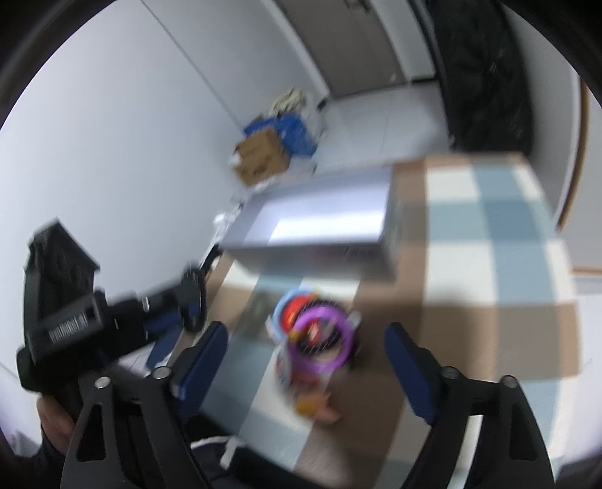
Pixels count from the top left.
Input: How far from the camera would you say the spot at pixel (416, 432) is, in centimeters?
Output: approximately 11.1 cm
Input: How far from the camera would you say the counter at (489, 263) is, in centimeters?
Output: approximately 15.3 cm
Input: How far from the camera would you say the silver-grey box at (320, 222) is, in centimeters?
Output: approximately 28.4 cm
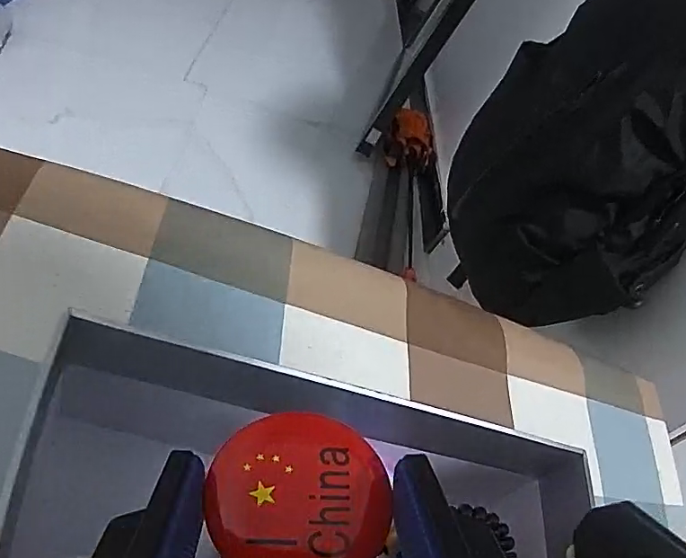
Input: How far from the camera would you say the round red badge at (298, 514) is, in centimeters?
Output: approximately 10.6 cm
Input: How far from the camera would you say the large black bag at (639, 128) is, in centimeters?
Output: approximately 37.9 cm
Input: How far from the camera would you say the checked tablecloth at (208, 262) is, in centimeters?
Output: approximately 23.4 cm
